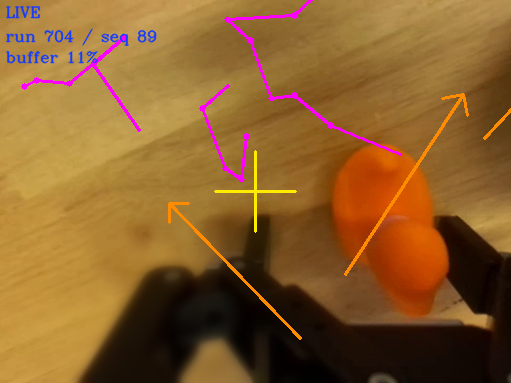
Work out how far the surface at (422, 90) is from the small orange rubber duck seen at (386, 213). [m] approximately 0.050 metres
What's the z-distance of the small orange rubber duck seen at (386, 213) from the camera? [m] approximately 0.125 metres
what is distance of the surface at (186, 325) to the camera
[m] approximately 0.113 metres
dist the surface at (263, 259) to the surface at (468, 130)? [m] approximately 0.093 metres
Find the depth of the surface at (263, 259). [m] approximately 0.126 metres
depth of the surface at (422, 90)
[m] approximately 0.140 metres
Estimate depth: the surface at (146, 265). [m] approximately 0.167 metres
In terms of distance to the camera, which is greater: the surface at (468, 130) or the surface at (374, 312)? the surface at (374, 312)
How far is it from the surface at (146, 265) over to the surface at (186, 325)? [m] approximately 0.061 metres
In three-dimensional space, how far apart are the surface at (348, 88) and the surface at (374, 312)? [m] approximately 0.100 metres
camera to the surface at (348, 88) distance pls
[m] approximately 0.141 metres
